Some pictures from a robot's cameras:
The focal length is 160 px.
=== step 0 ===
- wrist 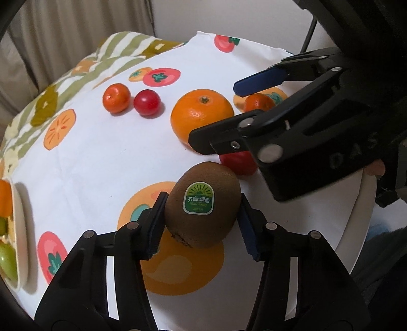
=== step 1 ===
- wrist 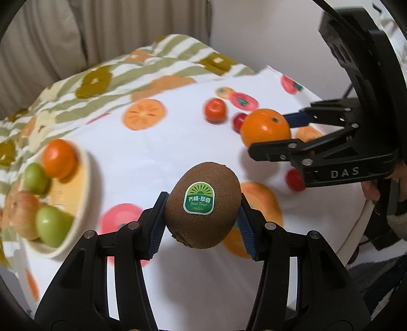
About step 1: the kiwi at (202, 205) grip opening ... 4.5 cm
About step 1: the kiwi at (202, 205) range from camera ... 8.6 cm
